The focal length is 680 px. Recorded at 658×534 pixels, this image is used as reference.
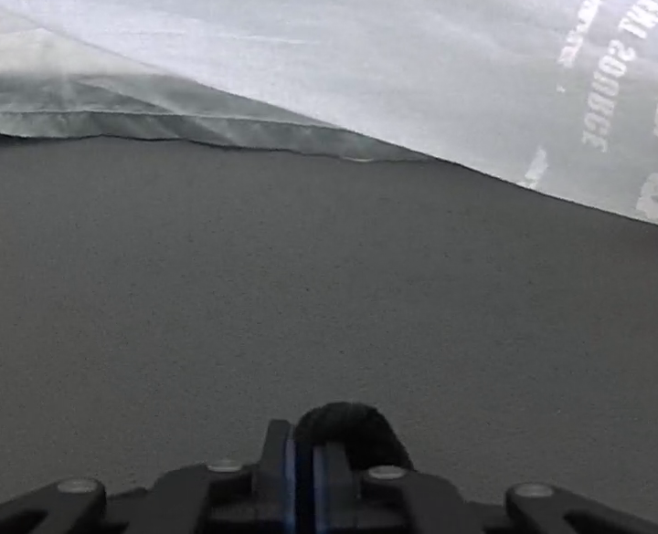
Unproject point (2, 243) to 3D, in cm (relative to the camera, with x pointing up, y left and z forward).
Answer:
(0.8, 11.0, 21.0)

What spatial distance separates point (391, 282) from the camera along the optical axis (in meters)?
0.201

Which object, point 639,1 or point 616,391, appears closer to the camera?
point 639,1

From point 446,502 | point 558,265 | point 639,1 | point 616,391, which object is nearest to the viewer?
point 446,502

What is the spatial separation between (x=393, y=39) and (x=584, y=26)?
0.055 metres

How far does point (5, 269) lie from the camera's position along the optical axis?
203 mm

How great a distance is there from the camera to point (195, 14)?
0.631 ft

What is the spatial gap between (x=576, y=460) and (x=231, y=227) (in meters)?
0.124

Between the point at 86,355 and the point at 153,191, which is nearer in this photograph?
the point at 86,355

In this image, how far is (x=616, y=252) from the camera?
0.209m

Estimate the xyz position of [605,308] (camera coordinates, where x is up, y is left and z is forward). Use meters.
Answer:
(-0.012, -0.084, 0.195)

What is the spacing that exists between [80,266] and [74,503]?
0.135 metres

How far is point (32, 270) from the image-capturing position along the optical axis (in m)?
0.202

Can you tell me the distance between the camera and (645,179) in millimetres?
209

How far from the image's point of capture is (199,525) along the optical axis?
8.0cm

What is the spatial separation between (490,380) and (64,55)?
17.6cm

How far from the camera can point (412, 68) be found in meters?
0.196

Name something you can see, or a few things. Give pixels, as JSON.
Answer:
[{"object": "black garment", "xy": [348, 424]}]
